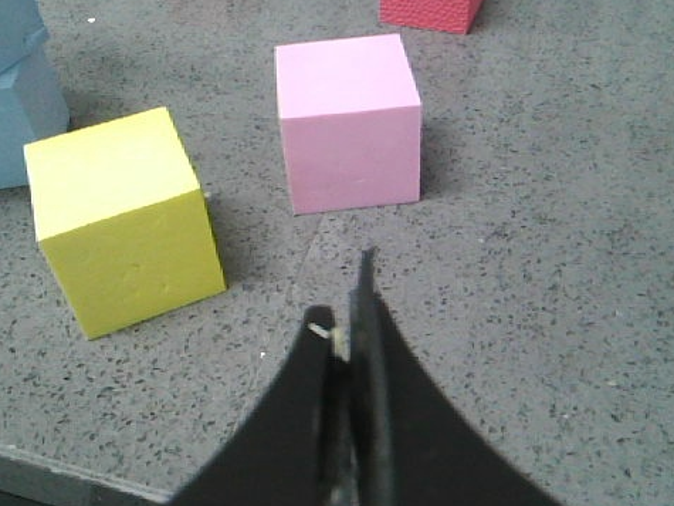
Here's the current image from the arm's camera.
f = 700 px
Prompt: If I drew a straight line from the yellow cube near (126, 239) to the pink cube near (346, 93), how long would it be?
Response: 113 mm

